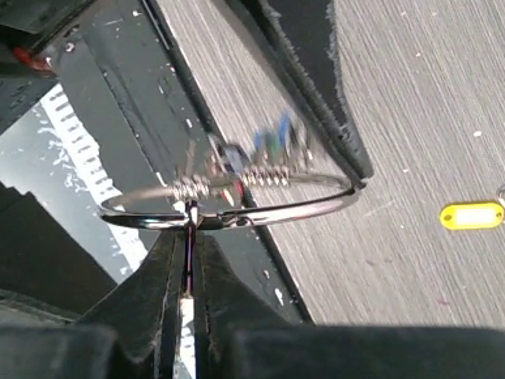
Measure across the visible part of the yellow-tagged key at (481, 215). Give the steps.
Real span ≈ 5.0 cm
Edge pixels: (440, 217), (504, 214)
Span in pixels = √((504 − 440)² + (217 − 214)²) = 64 px
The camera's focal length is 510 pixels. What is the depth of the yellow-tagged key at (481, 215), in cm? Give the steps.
Depth = focal length × real span ÷ span in pixels = 510 × 5.0 ÷ 64 = 39.8 cm
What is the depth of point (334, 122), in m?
0.125
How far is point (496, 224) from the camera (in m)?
0.420
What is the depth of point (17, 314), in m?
0.127
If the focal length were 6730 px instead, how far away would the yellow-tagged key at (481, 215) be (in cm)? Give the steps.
Depth = focal length × real span ÷ span in pixels = 6730 × 5.0 ÷ 64 = 525.8 cm
